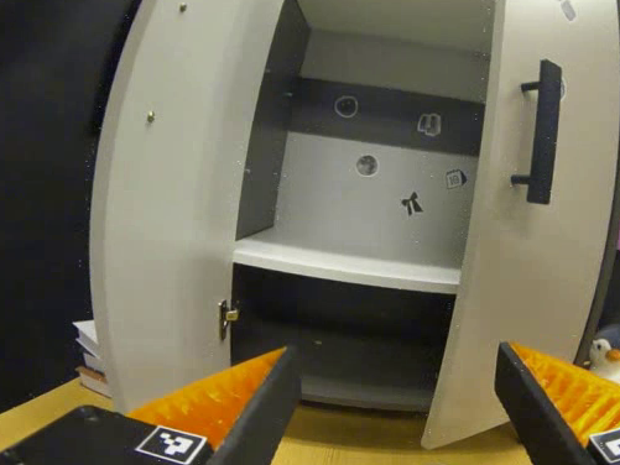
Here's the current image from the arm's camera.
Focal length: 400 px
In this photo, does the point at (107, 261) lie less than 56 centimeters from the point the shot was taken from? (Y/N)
Y
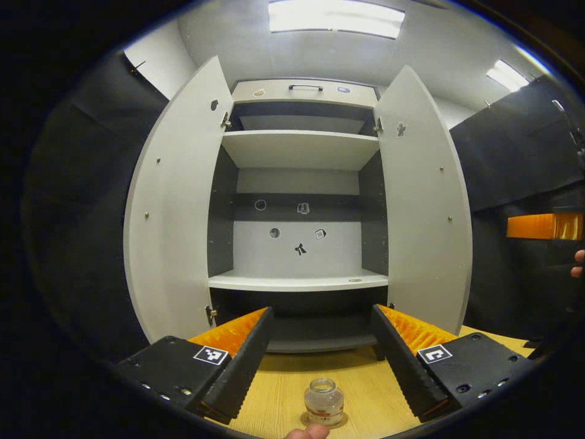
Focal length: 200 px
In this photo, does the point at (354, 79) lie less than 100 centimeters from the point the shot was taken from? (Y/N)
N
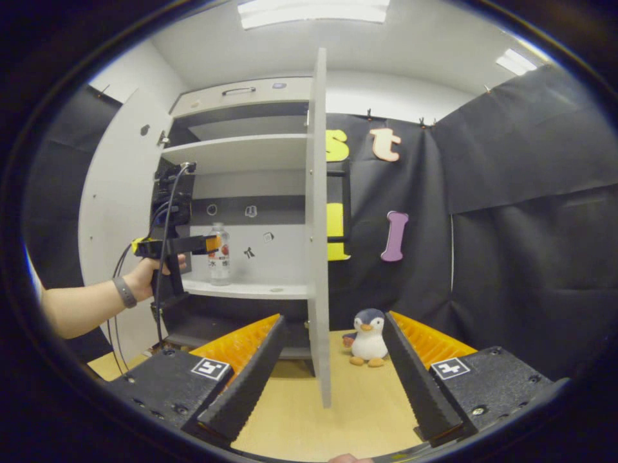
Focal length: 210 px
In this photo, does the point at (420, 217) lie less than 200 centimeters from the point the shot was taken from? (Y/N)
Y
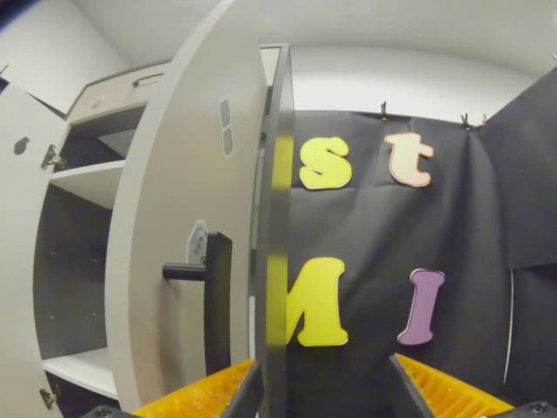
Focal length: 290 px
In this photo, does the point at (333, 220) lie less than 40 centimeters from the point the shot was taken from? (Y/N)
N
